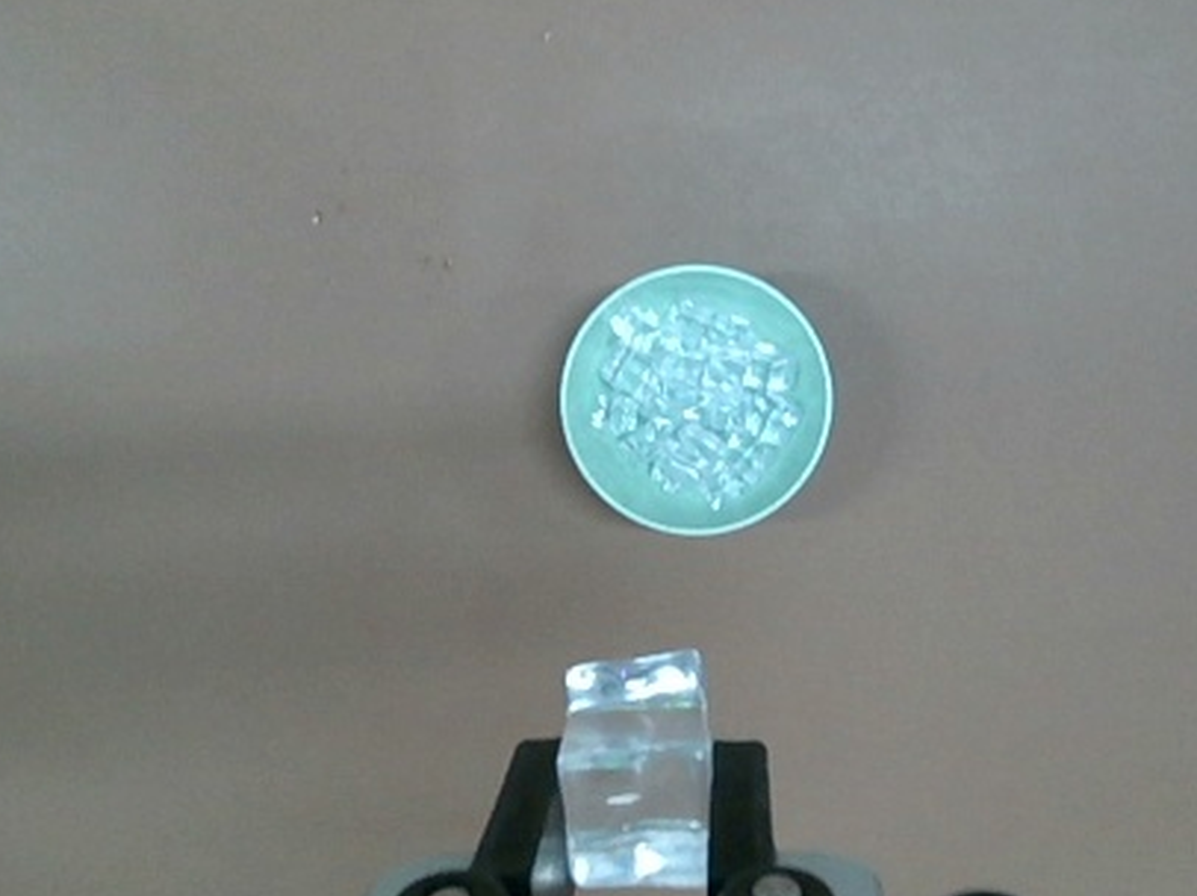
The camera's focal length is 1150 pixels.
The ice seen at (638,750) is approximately 0.8 inches in width.
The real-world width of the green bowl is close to 5.4 inches.
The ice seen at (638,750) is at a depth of 5.9 inches.
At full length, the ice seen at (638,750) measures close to 1.3 inches.
